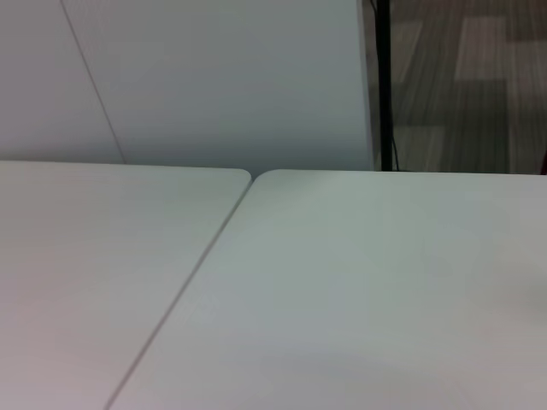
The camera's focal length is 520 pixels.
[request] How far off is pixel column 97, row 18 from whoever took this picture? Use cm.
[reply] 67.6 centimeters
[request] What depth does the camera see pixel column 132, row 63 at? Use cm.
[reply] 70.5 centimeters
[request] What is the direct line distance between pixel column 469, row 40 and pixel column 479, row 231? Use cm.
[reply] 229.7 centimeters
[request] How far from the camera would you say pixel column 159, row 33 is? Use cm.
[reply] 66.6 centimeters
